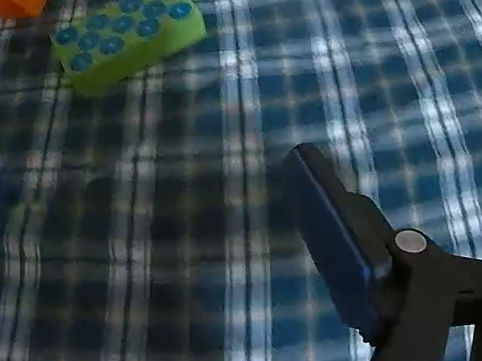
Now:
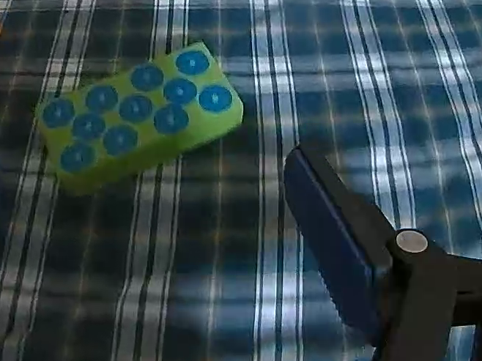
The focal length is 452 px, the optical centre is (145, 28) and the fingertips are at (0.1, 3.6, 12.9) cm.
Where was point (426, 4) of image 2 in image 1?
out of view
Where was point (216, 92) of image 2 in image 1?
[180, 7]
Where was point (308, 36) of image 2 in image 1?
out of view
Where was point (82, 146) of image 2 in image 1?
[85, 54]
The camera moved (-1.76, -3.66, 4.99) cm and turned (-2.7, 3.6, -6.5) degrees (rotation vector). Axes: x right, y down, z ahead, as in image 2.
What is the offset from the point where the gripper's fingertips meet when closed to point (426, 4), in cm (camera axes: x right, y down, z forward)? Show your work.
Same point in image 1: out of view, so can't triangulate
Depth by eye ≈ 16.9 cm
Right of the camera ≈ 12.2 cm
Down from the camera ≈ -1.1 cm
Offset = (right, down, depth) - fingertips = (12.2, -1.1, 16.9) - (0.1, 3.6, 12.9) = (12.1, -4.7, 4.0) cm
If I closed now, would that point be between the fingertips? no
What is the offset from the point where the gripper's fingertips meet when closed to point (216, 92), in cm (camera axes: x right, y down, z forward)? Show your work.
Same point in image 1: (180, 7)
Lens distortion: small
With the camera's turn undone = (180, 7) rotated by (2.7, -3.6, 6.5) degrees = (155, -12)
Parallax in y = -12 - 92 = -104 px
Pixels from centre = -12 - 28 = -40 px
Depth = (focal length × move down - pixels from centre × move ahead) / parallax = (452 × (-3.66) - (-40) × 4.99) / (-104) = (-1654.32 - (-199.6)) / (-104) = -1454.72 / (-104) = 14.0 cm
Right of the camera = (x - centre x) × depth / focal length = (216 - 145) × 14.0 / 452 = 2.2 cm
Down from the camera = (y - centre y) × depth / focal length = (92 - 28) × 14.0 / 452 = 2.0 cm
Offset = (right, down, depth) - fingertips = (2.2, 2.0, 14.0) - (0.1, 3.6, 12.9) = (2.1, -1.6, 1.1) cm
If I closed now, would that point be between the fingertips? maybe
